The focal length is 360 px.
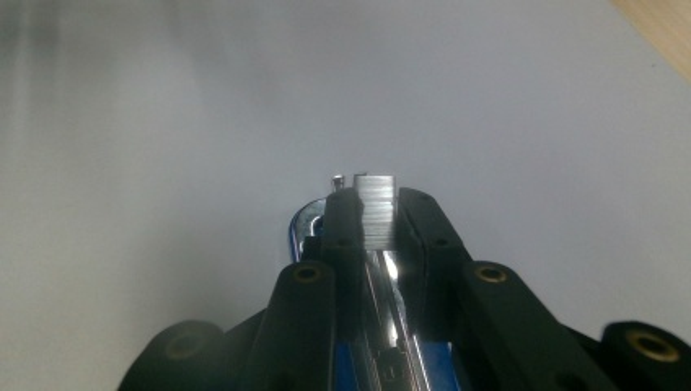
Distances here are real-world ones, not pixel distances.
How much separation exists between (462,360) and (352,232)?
0.110 feet

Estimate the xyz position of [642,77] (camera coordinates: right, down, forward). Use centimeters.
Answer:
(18.8, -7.4, 22.3)

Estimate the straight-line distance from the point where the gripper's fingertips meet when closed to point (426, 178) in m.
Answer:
0.084

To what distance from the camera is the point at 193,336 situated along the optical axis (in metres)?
0.058

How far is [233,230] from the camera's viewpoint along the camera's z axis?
17.2 centimetres

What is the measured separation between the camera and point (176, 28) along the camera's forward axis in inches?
9.43

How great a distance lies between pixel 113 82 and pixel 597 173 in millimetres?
285

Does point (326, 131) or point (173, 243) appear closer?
point (173, 243)

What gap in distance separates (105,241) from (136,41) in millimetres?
142

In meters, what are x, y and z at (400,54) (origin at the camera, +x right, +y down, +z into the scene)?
(0.036, -0.092, 0.230)

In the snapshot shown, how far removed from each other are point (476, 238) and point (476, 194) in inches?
0.97

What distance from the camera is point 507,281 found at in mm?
66

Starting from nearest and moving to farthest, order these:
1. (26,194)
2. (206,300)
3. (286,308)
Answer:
1. (286,308)
2. (206,300)
3. (26,194)

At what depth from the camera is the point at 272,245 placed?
0.553ft

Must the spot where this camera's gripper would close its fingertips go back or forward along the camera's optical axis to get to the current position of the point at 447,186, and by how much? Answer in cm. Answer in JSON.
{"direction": "forward", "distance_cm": 7.2}

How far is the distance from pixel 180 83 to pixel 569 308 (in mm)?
241

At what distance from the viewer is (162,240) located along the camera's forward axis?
0.554ft

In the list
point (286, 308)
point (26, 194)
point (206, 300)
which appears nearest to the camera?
point (286, 308)

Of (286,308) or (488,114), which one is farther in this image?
(488,114)

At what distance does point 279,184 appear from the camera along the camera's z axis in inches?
7.25

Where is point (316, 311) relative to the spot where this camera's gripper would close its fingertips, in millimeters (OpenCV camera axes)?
(-13, 13, -54)

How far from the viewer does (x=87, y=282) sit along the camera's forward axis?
0.159 m

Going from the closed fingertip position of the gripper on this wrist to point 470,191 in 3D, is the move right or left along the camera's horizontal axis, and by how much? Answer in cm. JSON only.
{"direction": "right", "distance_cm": 5.6}

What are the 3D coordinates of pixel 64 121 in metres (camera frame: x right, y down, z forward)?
(-0.160, -0.042, 0.201)

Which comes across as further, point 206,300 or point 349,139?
point 349,139

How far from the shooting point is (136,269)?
162 mm

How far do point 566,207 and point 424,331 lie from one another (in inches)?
5.67
